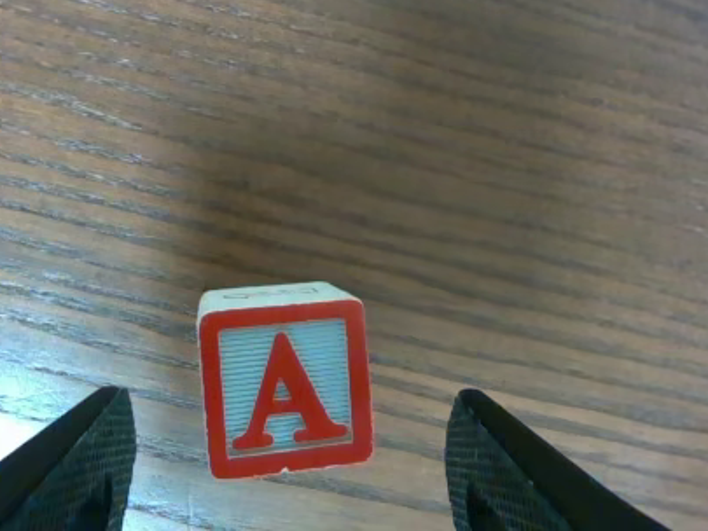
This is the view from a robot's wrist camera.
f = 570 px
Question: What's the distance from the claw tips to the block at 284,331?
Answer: 0.6in.

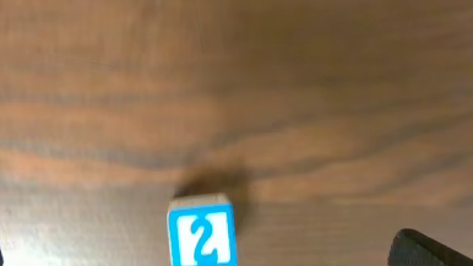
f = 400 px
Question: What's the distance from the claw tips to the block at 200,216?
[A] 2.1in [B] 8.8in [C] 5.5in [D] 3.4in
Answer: [D] 3.4in

